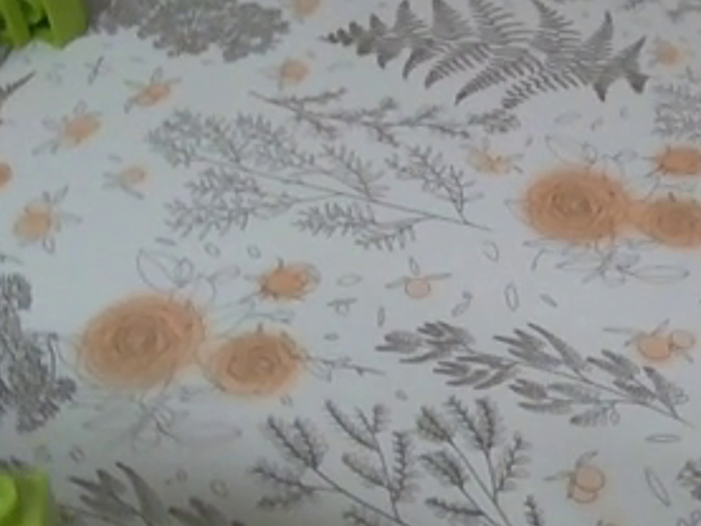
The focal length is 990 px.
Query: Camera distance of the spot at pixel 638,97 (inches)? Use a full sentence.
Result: The distance from the camera to the spot at pixel 638,97 comes out to 17.4 inches.
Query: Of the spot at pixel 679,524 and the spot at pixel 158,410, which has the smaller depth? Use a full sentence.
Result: In the depth comparison of the spot at pixel 679,524 and the spot at pixel 158,410, the closer one is the spot at pixel 679,524.
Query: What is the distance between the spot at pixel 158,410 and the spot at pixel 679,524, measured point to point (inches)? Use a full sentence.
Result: From the spot at pixel 158,410 to the spot at pixel 679,524 it is 6.8 inches.
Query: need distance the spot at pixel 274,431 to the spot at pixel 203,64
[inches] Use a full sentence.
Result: Taking depth into account, the spot at pixel 274,431 and the spot at pixel 203,64 are 8.3 inches apart.
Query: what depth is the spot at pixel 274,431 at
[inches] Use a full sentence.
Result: In camera coordinates, the spot at pixel 274,431 has a depth of 13.1 inches.
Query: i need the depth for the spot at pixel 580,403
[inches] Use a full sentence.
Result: The spot at pixel 580,403 lies at roughly 12.9 inches from the camera.
